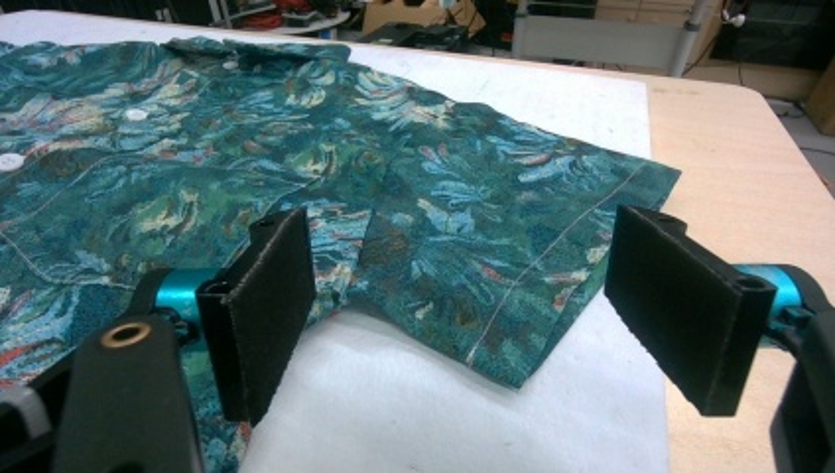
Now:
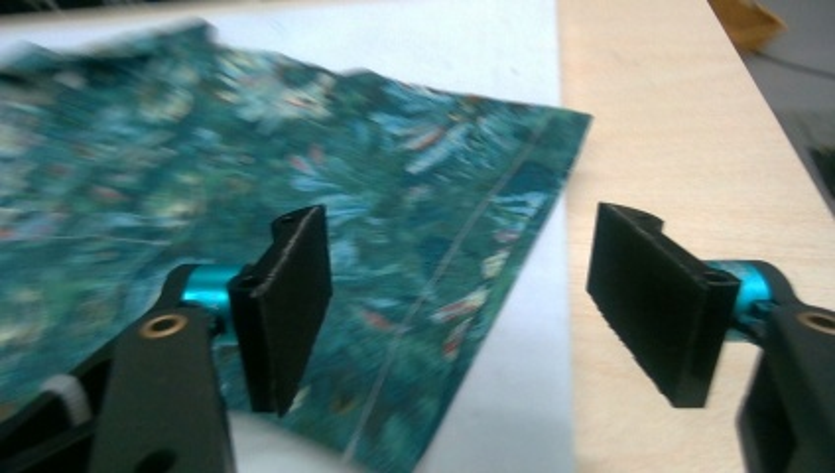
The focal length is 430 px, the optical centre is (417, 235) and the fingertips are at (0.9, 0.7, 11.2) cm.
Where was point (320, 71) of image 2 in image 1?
[443, 97]
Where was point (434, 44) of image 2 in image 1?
[540, 100]
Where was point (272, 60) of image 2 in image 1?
[402, 82]
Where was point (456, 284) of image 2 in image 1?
[560, 262]
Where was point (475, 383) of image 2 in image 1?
[578, 335]
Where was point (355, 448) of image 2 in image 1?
[474, 353]
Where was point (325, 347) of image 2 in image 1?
[448, 282]
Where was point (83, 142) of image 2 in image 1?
[230, 107]
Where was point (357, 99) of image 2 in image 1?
[476, 122]
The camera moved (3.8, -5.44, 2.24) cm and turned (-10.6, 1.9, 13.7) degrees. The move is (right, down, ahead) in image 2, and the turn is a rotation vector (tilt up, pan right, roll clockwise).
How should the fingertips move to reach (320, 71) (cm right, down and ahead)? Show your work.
Match in image 1: (443, 97)
Lens distortion: small
With the camera's turn undone = (443, 97) rotated by (10.6, -1.9, -13.7) degrees = (384, 3)
Parallax in y = 3 - 71 = -68 px
Pixels from centre = 3 - 235 = -232 px
Depth = (focal length × move down - pixels from centre × move ahead) / parallax = (430 × (-5.44) - (-232) × 2.24) / (-68) = (-2339.2 - (-519.68)) / (-68) = -1819.52 / (-68) = 26.8 cm
Right of the camera = (x - centre x) × depth / focal length = (320 - 417) × 26.8 / 430 = -6.0 cm
Down from the camera = (y - centre y) × depth / focal length = (71 - 235) × 26.8 / 430 = -10.2 cm
From the fingertips = (right, down, depth) - fingertips = (-6.0, -10.2, 26.8) - (0.9, 0.7, 11.2) = (-6.9, -10.9, 15.6) cm
Between the fingers? no
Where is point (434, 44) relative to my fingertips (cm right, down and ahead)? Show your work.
Match in image 1: (540, 100)
Lens distortion: small
With the camera's turn undone = (540, 100) rotated by (10.6, -1.9, -13.7) degrees = (487, -18)
Parallax in y = -18 - 44 = -62 px
Pixels from centre = -18 - 235 = -253 px
Depth = (focal length × move down - pixels from centre × move ahead) / parallax = (430 × (-5.44) - (-253) × 2.24) / (-62) = (-2339.2 - (-566.72)) / (-62) = -1772.48 / (-62) = 28.6 cm
Right of the camera = (x - centre x) × depth / focal length = (434 - 417) × 28.6 / 430 = 1.1 cm
Down from the camera = (y - centre y) × depth / focal length = (44 - 235) × 28.6 / 430 = -12.7 cm
From the fingertips = (right, down, depth) - fingertips = (1.1, -12.7, 28.6) - (0.9, 0.7, 11.2) = (0.2, -13.4, 17.4) cm
Between the fingers? no
